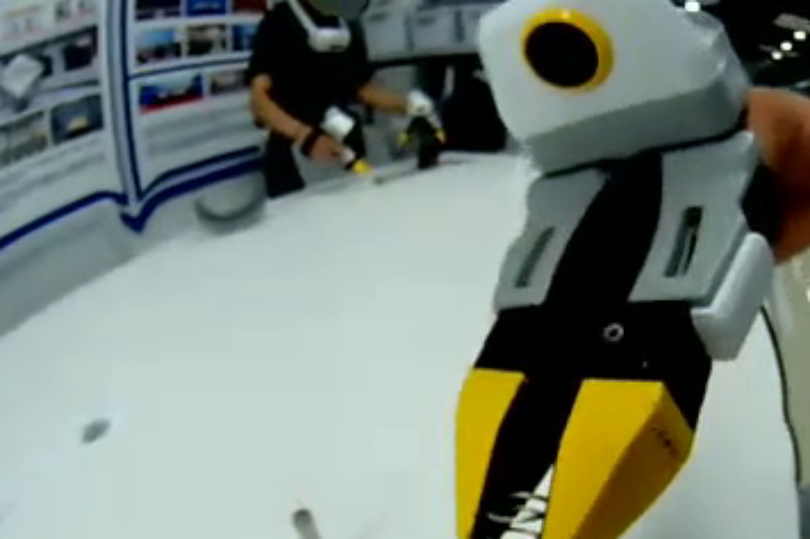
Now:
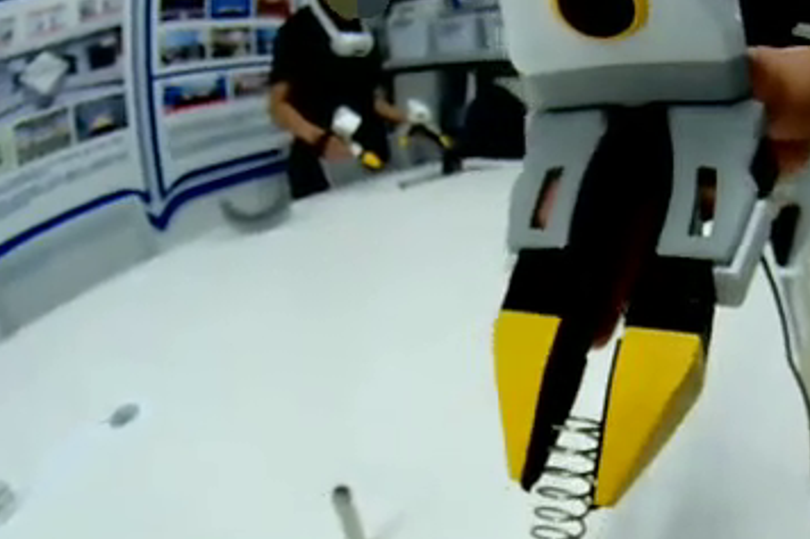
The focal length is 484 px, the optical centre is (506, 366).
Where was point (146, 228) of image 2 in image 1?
[121, 231]
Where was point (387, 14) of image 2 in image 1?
[365, 8]
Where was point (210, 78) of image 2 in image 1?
[186, 76]
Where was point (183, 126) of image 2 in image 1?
[159, 125]
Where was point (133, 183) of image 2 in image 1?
[109, 185]
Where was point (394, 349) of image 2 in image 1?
[365, 354]
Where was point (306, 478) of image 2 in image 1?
[273, 496]
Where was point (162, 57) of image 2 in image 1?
[138, 57]
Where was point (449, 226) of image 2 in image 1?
[423, 223]
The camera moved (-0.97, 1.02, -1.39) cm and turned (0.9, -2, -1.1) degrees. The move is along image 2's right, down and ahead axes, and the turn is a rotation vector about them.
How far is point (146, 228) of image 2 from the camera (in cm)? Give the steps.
Same point in image 1: (121, 231)
Lens distortion: too large to triangulate
Estimated depth ≈ 82.5 cm
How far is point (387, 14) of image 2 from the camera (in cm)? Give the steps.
Same point in image 1: (365, 8)
Lens distortion: too large to triangulate
Estimated depth ≈ 228.5 cm
